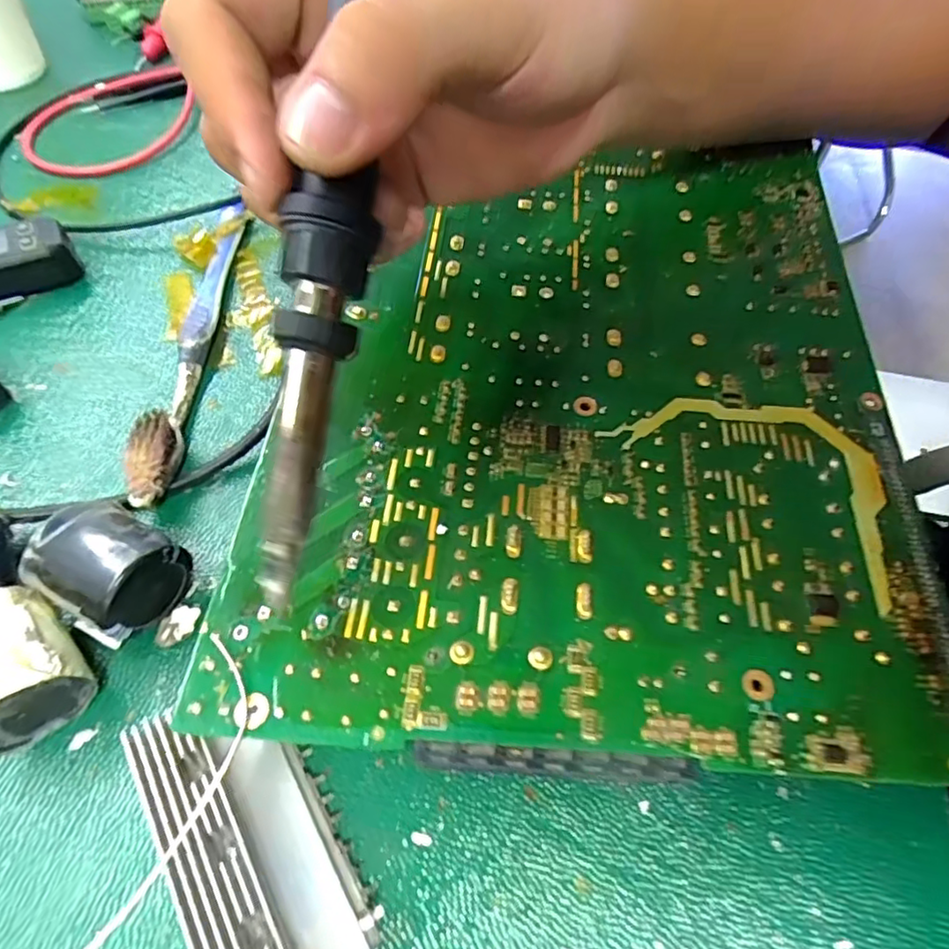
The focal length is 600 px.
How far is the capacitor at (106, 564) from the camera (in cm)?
17.7
